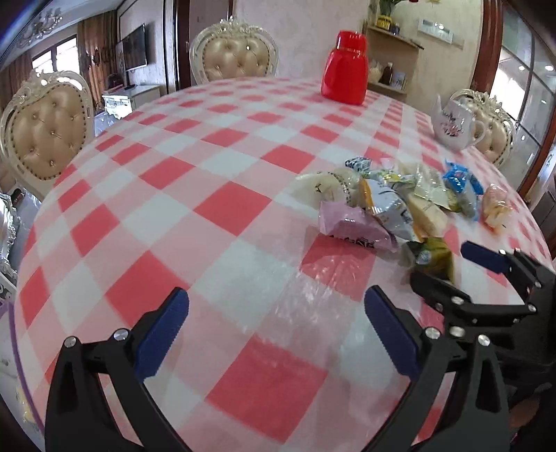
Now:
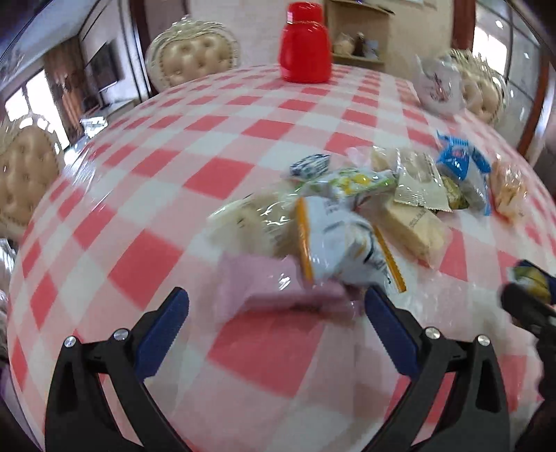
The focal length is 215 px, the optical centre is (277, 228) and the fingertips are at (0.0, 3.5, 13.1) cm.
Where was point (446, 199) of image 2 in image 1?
[447, 201]
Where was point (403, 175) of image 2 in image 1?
[420, 180]
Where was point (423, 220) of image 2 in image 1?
[431, 209]
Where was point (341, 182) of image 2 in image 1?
[383, 175]
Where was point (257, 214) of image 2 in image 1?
[337, 179]
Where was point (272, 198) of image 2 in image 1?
[342, 174]
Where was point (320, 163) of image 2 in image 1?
[365, 163]
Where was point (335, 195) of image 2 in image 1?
[381, 180]
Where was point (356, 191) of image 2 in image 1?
[392, 182]
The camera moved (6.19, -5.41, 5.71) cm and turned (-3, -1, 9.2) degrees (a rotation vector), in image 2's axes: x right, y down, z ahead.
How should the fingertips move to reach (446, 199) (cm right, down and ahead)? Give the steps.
Same point in image 1: (447, 201)
Lens distortion: too large to triangulate
Depth ≈ 14.4 cm
Right of the camera ≈ 14.9 cm
Down from the camera ≈ -2.6 cm
Offset = (right, down, depth) - fingertips = (14.9, -2.6, 14.4) - (0.0, 3.5, 13.1) = (14.9, -6.1, 1.3) cm
If I closed now, would that point be between the fingertips? no
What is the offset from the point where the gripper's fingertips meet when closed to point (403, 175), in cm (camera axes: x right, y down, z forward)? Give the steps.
Same point in image 1: (420, 180)
Lens distortion: too large to triangulate
Depth ≈ 14.8 cm
Right of the camera ≈ 10.3 cm
Down from the camera ≈ -4.3 cm
Offset = (right, down, depth) - fingertips = (10.3, -4.3, 14.8) - (0.0, 3.5, 13.1) = (10.3, -7.8, 1.7) cm
If I closed now, would that point be between the fingertips? no
